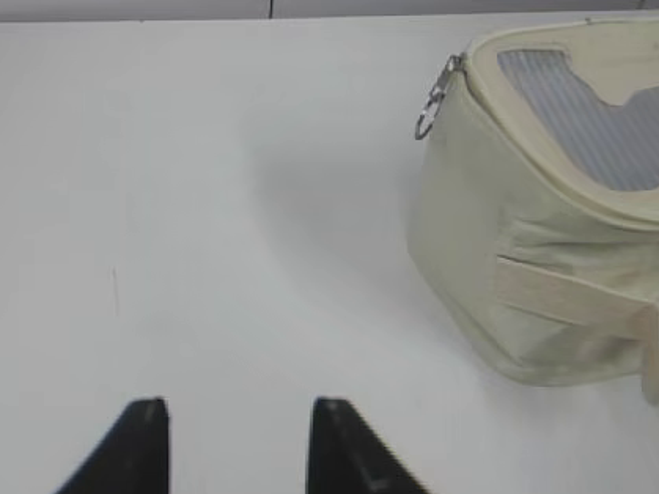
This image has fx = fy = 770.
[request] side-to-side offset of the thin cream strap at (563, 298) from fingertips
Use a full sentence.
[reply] To line the gripper up with the thin cream strap at (563, 298), it needs to move 13.6cm right.
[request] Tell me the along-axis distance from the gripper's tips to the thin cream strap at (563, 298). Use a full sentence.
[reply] Measured along the approach axis, the fingertips are short of the thin cream strap at (563, 298) by 19.1cm.
